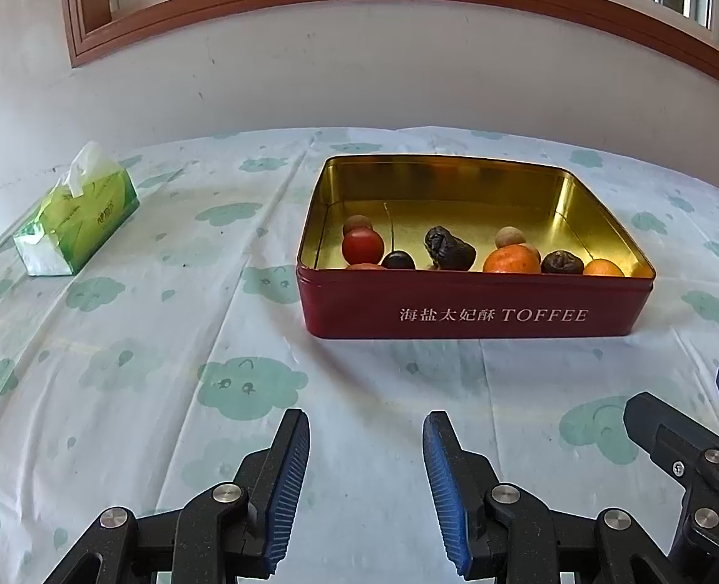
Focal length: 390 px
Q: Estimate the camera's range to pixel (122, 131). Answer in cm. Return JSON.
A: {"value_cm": 70.4}
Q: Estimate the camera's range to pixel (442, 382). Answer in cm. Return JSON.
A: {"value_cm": 20.8}
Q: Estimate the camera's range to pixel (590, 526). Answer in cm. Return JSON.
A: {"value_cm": 6.1}
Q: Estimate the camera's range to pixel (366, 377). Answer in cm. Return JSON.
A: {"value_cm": 21.3}
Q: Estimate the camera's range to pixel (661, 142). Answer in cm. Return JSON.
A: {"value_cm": 57.5}
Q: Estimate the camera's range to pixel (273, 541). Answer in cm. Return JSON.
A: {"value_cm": 6.5}
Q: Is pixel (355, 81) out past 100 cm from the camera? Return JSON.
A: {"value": false}
